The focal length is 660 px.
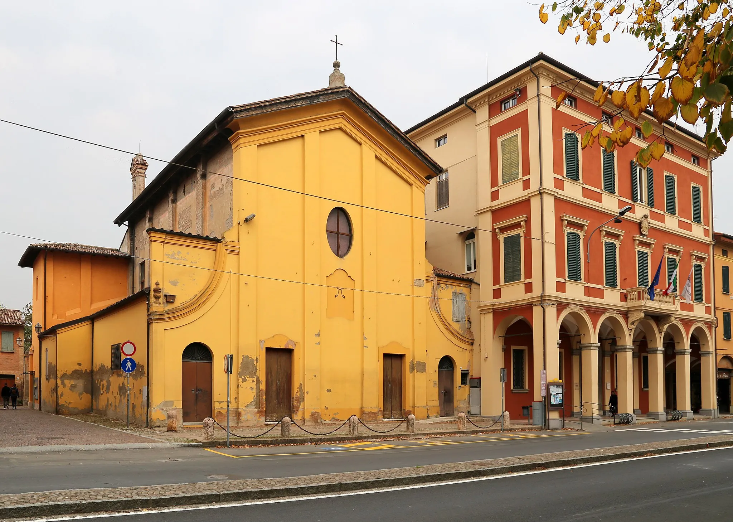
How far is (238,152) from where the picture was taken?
23.6 meters

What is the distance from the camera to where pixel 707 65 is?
4652 millimetres

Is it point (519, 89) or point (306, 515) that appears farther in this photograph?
point (519, 89)

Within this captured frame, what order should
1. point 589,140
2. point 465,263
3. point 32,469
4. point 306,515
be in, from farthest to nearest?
point 465,263
point 32,469
point 306,515
point 589,140

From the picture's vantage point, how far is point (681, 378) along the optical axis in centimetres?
3459

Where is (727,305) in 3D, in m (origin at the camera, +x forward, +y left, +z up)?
(40.22, -22.08, -2.72)

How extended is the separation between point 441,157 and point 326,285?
38.8ft

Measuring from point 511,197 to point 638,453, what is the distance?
47.9ft

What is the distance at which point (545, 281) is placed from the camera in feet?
88.6

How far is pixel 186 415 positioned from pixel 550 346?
14453 mm

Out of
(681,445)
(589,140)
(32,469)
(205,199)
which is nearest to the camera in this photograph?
(589,140)

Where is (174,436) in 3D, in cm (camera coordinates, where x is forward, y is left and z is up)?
(1858, 541, -496)

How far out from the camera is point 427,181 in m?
29.5

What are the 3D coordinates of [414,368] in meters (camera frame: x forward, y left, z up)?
(27.19, -1.97, -4.44)

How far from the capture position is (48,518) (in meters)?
8.12

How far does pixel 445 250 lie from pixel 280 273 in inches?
452

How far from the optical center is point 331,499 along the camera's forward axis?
9.78 meters

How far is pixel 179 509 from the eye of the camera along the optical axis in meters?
8.87

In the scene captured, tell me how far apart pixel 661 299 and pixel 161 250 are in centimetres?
2328

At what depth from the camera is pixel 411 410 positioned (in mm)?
26844

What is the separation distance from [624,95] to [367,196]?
21552 millimetres

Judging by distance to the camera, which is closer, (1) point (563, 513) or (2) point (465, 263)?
(1) point (563, 513)
